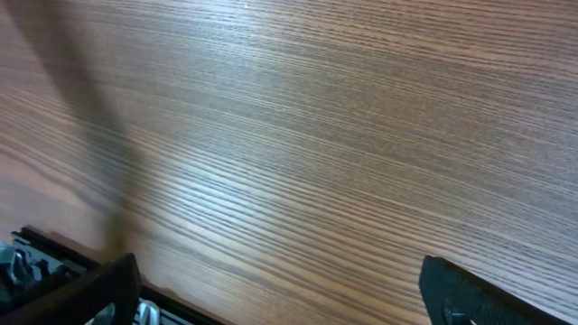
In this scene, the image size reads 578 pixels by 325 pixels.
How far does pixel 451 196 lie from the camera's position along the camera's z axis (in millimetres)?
237

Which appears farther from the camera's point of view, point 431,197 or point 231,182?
point 231,182

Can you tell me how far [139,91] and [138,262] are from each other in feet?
0.768

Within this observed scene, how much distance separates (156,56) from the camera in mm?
301

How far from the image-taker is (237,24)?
262 millimetres

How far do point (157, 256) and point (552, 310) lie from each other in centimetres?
41.1

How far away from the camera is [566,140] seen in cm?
20.2

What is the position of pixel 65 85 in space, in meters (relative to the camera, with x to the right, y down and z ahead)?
(-0.272, -0.094, 0.358)

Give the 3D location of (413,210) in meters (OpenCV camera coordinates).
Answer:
(0.109, 0.042, 0.251)

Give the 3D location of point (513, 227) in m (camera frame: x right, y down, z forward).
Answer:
(0.178, 0.052, 0.227)

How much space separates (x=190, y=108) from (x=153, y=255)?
0.689 feet

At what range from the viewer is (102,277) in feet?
0.247

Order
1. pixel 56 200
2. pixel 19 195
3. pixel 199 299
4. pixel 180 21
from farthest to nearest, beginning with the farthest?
pixel 19 195, pixel 56 200, pixel 199 299, pixel 180 21

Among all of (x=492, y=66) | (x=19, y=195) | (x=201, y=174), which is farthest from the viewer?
(x=19, y=195)

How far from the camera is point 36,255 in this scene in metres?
0.445

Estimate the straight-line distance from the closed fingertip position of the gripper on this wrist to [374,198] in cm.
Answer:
18.3

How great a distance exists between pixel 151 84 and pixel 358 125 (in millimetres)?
222

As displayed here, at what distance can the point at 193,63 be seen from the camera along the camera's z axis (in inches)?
11.33

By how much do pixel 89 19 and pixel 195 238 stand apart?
0.273 metres

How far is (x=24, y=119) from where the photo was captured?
40.3 cm

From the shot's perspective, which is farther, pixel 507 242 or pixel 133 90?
pixel 133 90

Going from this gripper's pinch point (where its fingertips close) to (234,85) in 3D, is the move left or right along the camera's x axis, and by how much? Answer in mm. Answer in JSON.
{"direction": "left", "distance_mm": 49}

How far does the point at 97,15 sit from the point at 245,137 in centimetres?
21.4

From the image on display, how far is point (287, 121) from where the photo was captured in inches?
10.60

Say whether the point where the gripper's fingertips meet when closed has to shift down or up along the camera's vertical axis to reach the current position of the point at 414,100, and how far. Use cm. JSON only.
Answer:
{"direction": "up", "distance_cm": 8.3}

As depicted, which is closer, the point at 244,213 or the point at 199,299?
the point at 244,213

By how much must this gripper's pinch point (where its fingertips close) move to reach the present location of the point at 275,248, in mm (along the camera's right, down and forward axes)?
(-11, 58, 218)
